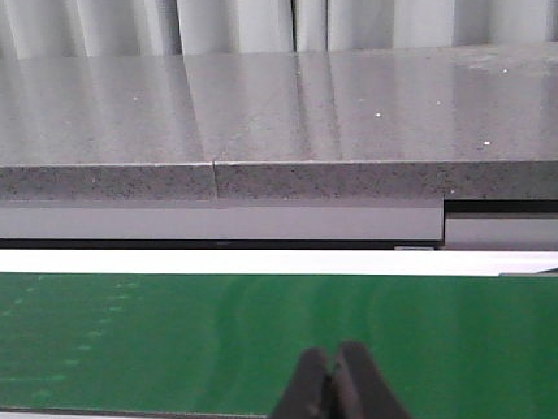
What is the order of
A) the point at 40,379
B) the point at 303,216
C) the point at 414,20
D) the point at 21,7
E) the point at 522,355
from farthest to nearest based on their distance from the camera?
the point at 21,7
the point at 414,20
the point at 303,216
the point at 40,379
the point at 522,355

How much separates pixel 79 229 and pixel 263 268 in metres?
0.216

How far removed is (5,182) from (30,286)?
23.6cm

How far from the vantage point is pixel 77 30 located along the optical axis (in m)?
1.344

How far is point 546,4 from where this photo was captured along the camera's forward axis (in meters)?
1.095

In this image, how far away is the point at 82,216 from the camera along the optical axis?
69.2cm

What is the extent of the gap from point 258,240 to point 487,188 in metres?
0.236

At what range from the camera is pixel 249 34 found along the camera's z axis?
124.9 cm

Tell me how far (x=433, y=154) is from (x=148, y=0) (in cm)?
84.0

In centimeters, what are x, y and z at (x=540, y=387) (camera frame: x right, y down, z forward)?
(13.5, 9.2, 32.3)

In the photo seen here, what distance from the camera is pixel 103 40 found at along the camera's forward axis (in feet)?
4.349

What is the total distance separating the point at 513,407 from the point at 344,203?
33.7 centimetres

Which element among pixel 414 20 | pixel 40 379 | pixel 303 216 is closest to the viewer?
pixel 40 379

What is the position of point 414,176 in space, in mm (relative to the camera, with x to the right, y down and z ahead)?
(126, -31, 588)

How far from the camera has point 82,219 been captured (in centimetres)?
69.4

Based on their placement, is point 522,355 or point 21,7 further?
point 21,7

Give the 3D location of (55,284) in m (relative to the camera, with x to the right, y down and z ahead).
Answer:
(-0.163, 0.055, 0.484)

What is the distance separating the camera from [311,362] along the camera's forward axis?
0.105 m

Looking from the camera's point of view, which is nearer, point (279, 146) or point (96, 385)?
point (96, 385)

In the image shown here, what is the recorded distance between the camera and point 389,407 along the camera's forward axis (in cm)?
8.8

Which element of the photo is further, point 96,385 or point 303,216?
point 303,216

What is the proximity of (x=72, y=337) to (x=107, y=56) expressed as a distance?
972 mm

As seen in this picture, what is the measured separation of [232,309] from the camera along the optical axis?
426 millimetres
